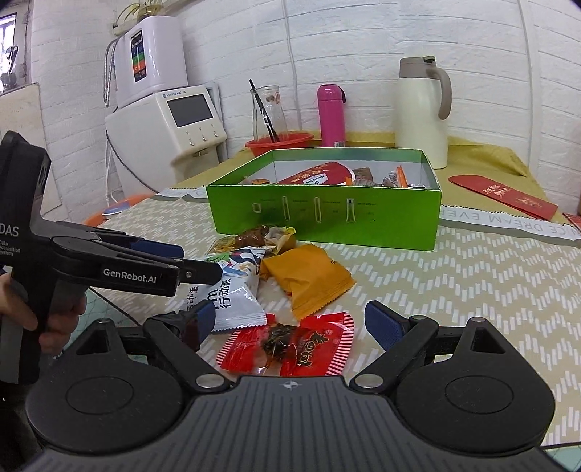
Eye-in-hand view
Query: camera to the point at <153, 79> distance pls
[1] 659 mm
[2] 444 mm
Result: [1] 659 mm
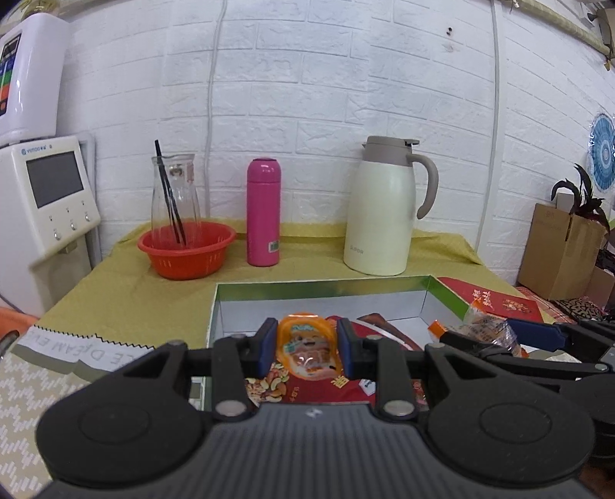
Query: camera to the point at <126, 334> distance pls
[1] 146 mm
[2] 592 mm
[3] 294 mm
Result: [3] 294 mm
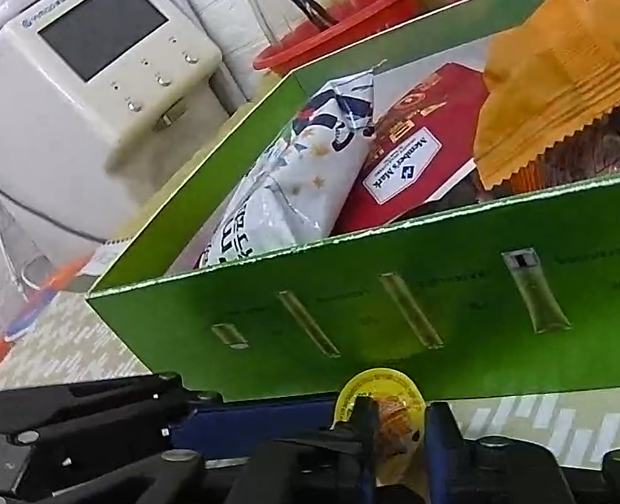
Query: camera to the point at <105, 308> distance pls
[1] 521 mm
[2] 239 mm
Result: [2] 239 mm
